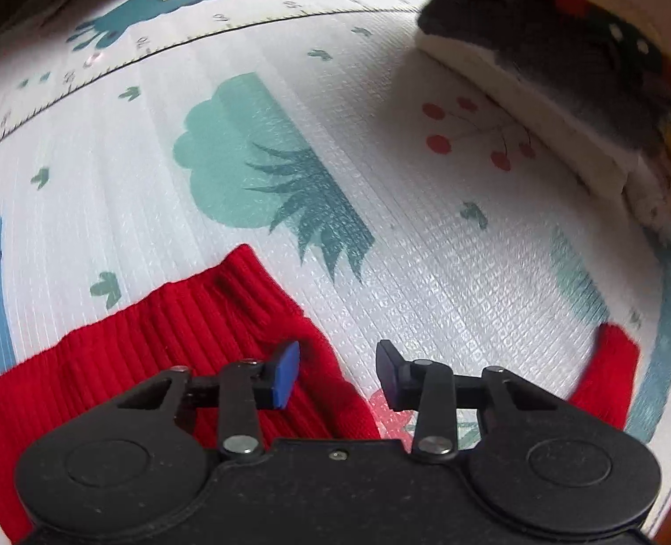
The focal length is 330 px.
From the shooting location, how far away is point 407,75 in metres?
0.276

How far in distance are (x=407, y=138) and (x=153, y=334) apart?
22.4 cm

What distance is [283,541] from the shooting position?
0.115ft

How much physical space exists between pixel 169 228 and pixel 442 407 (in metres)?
0.181

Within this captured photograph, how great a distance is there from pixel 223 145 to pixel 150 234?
82 mm

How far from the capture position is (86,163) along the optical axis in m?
0.193

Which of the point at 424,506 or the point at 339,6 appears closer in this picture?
the point at 424,506

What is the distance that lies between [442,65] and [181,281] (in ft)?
1.096

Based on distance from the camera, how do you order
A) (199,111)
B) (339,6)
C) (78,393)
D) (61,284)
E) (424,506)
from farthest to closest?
(339,6)
(199,111)
(61,284)
(78,393)
(424,506)

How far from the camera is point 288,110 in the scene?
0.765ft

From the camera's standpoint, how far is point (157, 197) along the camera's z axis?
191 mm

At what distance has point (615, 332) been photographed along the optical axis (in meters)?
0.198

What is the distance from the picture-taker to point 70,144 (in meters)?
0.197

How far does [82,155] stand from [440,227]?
0.933 feet

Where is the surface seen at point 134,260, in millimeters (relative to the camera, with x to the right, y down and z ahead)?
(-122, -7, 174)

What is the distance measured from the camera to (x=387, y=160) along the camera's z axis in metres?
0.228

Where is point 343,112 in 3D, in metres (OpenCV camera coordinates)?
(0.006, -0.127, 0.241)

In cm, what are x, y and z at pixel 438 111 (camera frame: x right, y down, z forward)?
(9.3, -14.5, 26.1)

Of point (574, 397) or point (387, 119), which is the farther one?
point (387, 119)

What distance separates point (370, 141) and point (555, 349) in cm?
20.6

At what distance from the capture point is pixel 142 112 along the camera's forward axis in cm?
21.7

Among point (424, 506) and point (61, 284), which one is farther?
point (61, 284)

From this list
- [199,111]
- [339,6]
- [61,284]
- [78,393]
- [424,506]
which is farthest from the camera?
[339,6]
